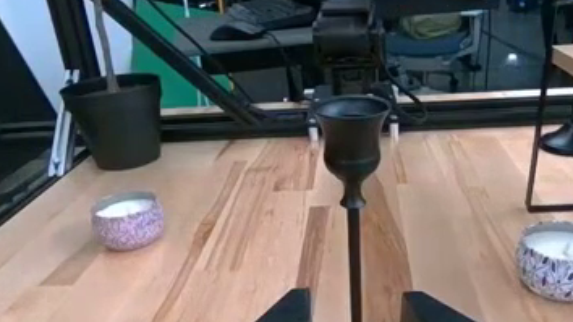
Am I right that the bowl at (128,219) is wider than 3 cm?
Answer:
yes
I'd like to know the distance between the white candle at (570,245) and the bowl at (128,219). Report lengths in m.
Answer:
Roughly 0.355 m.
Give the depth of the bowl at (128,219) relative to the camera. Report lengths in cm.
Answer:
Close to 45.8 cm.
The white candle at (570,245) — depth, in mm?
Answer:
Estimated at 370 mm.
